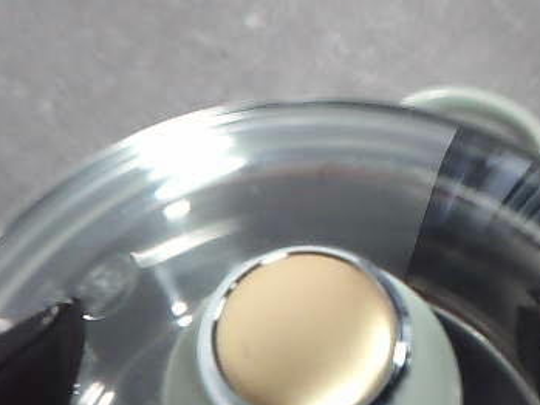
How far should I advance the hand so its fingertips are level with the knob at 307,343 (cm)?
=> 1.2 cm
